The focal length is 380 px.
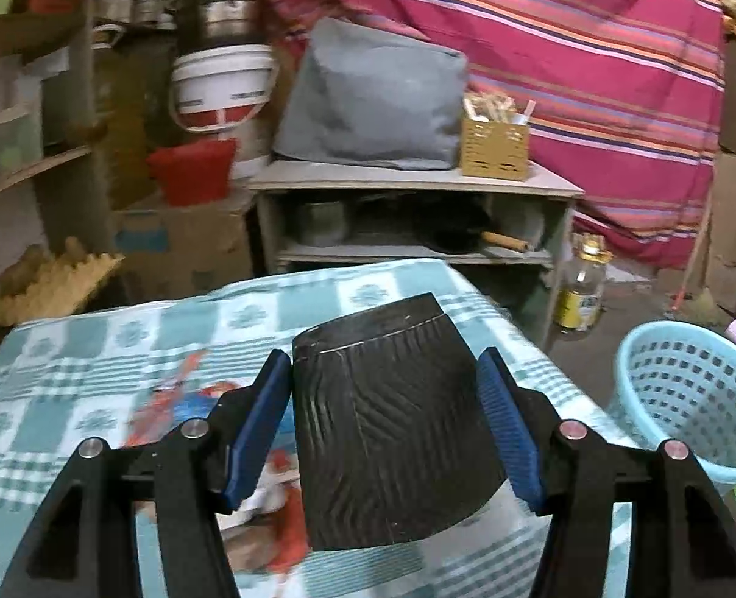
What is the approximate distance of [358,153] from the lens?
86.7 cm

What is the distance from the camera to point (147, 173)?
0.86 m

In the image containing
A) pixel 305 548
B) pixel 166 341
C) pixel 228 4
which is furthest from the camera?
pixel 228 4

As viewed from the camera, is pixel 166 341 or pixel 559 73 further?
pixel 559 73

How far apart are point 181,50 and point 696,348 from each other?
1.27 metres

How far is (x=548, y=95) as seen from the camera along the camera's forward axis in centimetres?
93.6

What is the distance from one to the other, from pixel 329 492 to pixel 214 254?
71.7 centimetres

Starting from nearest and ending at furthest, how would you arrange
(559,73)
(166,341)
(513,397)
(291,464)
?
(513,397) → (291,464) → (166,341) → (559,73)

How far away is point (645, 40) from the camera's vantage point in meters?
0.80

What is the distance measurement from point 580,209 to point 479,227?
60.1 cm

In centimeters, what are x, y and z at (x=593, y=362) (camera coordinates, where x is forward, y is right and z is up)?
(104.8, 71.9, -22.1)

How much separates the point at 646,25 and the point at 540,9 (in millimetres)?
452

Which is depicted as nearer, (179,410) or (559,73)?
(179,410)

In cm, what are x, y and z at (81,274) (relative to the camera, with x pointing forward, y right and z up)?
(64.8, -62.7, 3.6)

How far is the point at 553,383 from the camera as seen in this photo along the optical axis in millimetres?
335

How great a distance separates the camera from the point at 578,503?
0.173ft

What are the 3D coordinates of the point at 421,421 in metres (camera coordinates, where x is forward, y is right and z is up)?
(0.107, 0.016, -0.037)

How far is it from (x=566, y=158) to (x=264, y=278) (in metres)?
1.04

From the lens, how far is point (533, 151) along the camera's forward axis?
103.4 cm

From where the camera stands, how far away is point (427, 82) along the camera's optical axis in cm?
73.7

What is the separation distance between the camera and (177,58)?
2.523 ft

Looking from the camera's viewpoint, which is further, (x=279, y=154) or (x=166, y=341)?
(x=279, y=154)

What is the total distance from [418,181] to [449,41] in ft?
1.73
